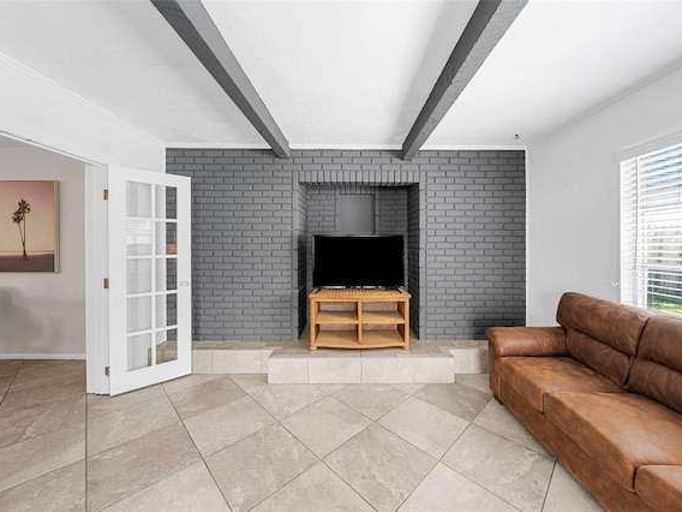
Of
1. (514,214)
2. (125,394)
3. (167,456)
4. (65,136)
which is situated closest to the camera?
(167,456)

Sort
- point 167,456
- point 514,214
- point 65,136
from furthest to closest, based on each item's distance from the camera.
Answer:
1. point 514,214
2. point 65,136
3. point 167,456

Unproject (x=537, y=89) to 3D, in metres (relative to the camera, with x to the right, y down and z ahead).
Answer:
(1.49, -1.25, 1.98)

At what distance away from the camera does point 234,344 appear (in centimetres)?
310

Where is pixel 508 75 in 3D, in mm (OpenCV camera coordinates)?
(1153, -1235, 1805)

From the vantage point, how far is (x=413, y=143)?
260 cm

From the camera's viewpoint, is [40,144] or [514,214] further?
[514,214]

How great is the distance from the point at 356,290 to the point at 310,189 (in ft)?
5.08

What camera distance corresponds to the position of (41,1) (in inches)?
53.7

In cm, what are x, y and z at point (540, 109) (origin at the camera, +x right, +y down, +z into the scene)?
(175, -127, 229)

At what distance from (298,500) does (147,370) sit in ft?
6.77

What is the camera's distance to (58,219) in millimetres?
3364

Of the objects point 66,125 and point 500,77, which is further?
point 66,125

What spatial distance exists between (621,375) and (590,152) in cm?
190

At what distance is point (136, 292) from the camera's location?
2.70 m

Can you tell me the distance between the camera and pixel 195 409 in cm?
230

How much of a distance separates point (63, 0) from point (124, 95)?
0.94 m

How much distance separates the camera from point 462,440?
72.5 inches

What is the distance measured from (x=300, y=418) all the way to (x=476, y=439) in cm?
129

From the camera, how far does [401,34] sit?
1.47 meters

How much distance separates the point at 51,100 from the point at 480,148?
3920 mm

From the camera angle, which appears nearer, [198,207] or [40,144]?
[40,144]

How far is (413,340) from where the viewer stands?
3.14 m
